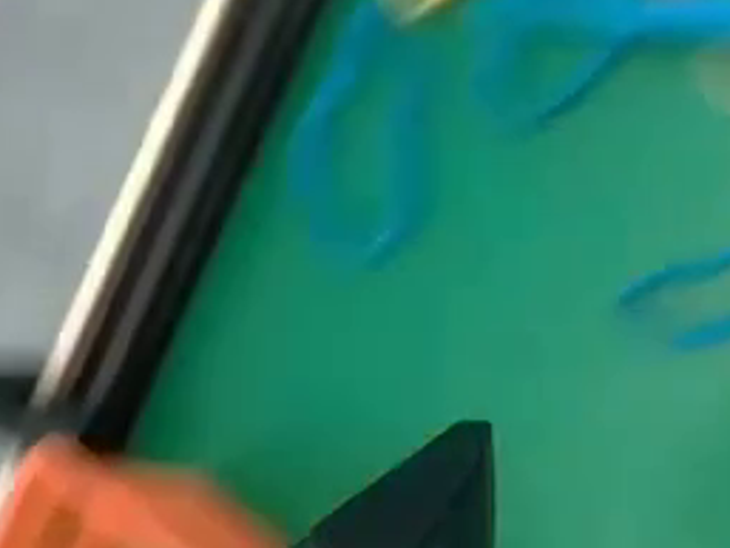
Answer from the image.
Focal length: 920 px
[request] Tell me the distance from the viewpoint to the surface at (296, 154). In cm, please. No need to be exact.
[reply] Roughly 29 cm.
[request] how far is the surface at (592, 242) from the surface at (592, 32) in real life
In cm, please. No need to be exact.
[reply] It's about 6 cm.
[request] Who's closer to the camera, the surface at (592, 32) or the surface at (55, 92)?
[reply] The surface at (592, 32) is closer.
